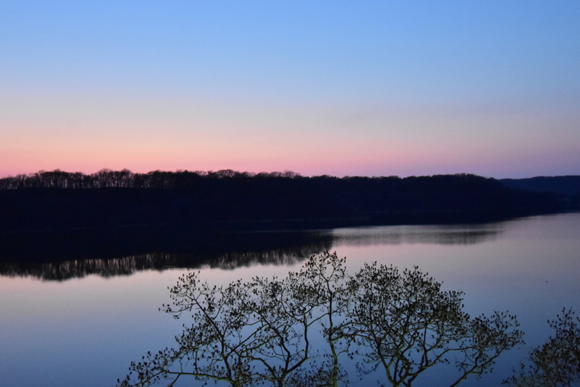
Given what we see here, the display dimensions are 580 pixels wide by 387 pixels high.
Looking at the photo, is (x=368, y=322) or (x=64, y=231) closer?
(x=368, y=322)

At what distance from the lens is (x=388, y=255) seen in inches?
1632

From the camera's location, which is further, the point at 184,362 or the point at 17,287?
the point at 17,287

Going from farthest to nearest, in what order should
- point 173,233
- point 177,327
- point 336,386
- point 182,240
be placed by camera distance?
point 173,233 > point 182,240 > point 177,327 > point 336,386

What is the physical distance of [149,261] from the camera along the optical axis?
138 feet

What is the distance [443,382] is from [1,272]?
3512cm

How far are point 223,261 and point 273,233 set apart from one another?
25.5 m

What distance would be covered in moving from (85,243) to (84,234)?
15.3m

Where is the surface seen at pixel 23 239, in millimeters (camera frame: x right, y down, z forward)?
(-33496, 5833, 65144)

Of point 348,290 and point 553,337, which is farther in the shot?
point 553,337

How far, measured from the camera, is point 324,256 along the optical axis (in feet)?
35.9

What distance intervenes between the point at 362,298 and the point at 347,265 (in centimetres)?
2302

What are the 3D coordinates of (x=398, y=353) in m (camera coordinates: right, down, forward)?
(1.95, 2.88, 9.57)

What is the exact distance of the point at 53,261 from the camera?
44405 mm

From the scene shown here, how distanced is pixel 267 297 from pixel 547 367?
17.7 feet

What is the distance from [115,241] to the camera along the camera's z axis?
6122 centimetres

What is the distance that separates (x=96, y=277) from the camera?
120ft

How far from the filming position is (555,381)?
33.9 ft

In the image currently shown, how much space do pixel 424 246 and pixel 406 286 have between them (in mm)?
37831

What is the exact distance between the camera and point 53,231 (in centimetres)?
7580

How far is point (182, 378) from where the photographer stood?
55.7ft

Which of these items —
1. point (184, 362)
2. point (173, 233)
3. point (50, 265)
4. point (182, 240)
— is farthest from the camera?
point (173, 233)

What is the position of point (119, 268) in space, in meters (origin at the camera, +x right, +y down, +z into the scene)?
(-13.07, 5.73, 39.97)
